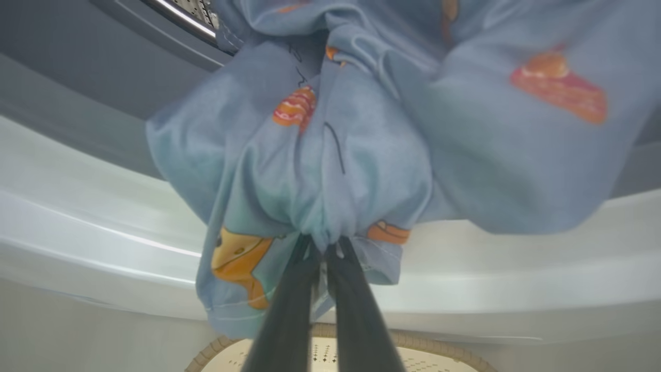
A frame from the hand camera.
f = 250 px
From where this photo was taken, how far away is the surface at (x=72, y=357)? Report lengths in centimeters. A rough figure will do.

26 cm, roughly.

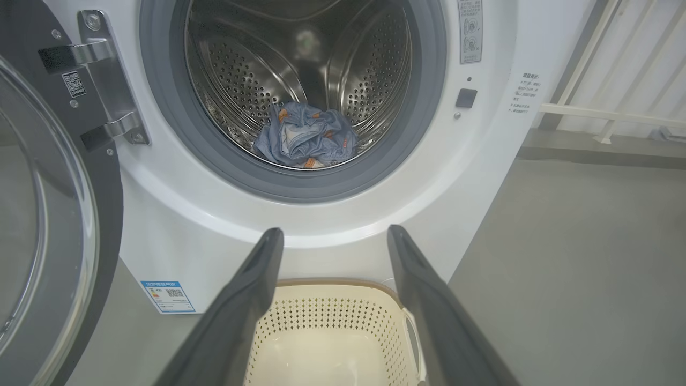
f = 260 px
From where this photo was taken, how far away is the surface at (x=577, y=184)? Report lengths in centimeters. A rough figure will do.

96 cm, roughly.

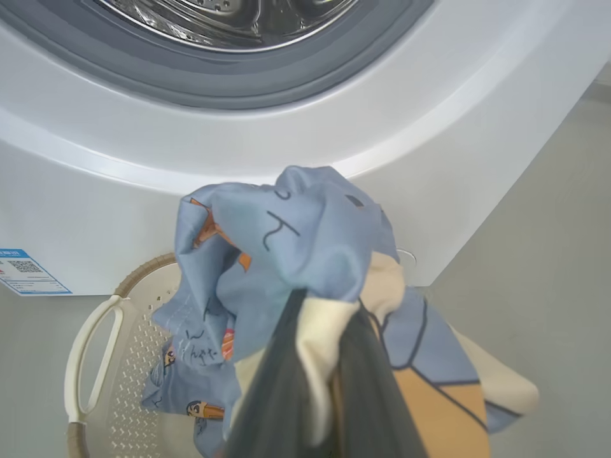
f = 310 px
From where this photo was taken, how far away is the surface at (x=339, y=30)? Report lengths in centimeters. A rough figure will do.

19 cm, roughly.

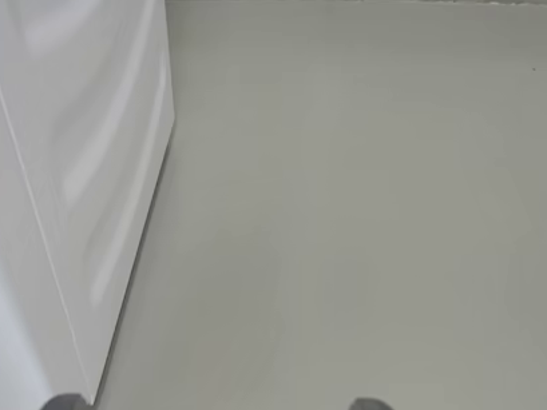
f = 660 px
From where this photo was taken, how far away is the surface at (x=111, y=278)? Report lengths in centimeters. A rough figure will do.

43 cm, roughly.

